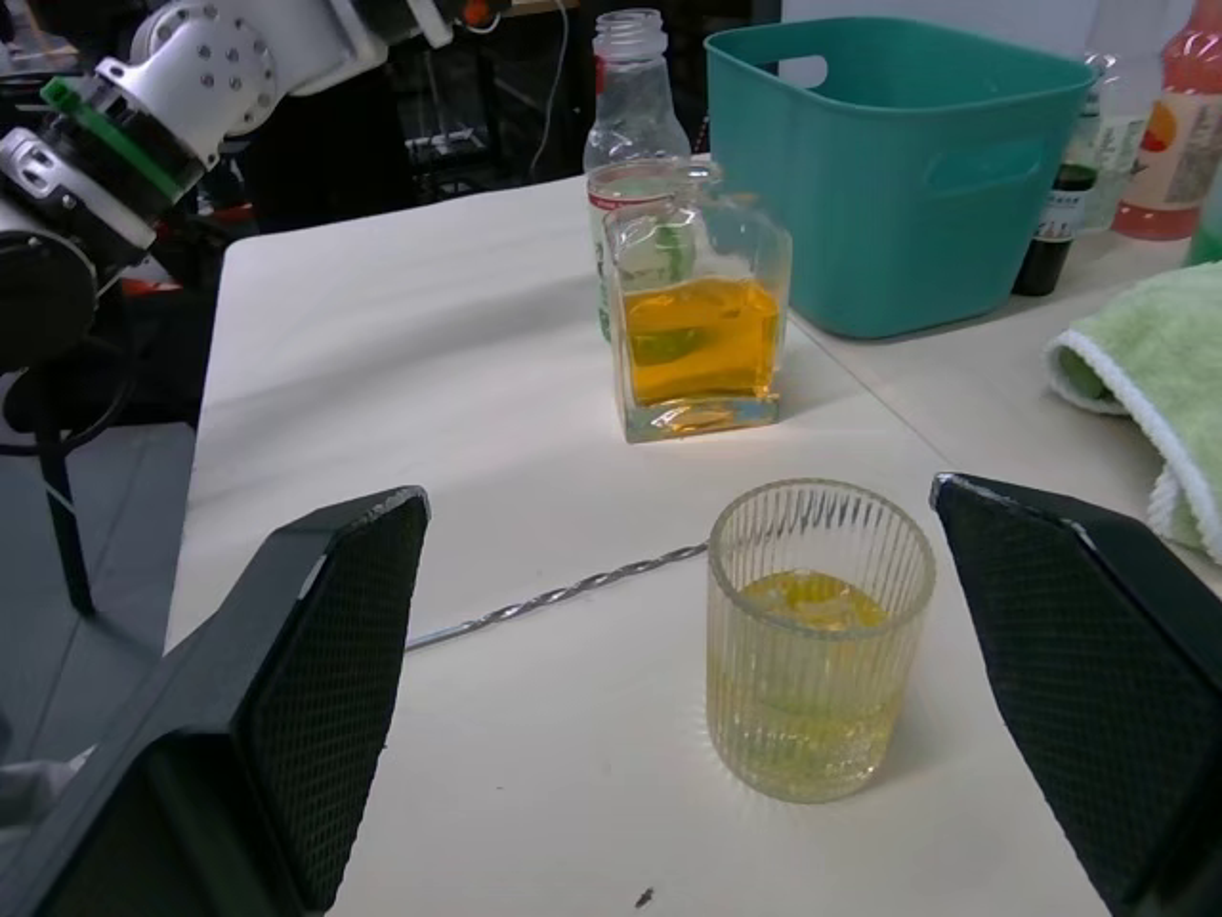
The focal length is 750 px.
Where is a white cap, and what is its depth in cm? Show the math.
Position in the image: (631, 33)
Opposite edges: (596, 35), (665, 35)
Apparent span = 665 - 596 = 69 px
Physical span ~ 3.7 cm
Depth = focal length * physical span / apparent span = 750 * 3.7 / 69 = 40.2 cm
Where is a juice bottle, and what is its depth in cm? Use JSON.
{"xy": [1180, 144], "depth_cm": 52.9}
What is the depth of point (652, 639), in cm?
31.5
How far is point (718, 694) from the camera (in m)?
0.257
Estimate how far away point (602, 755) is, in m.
0.277
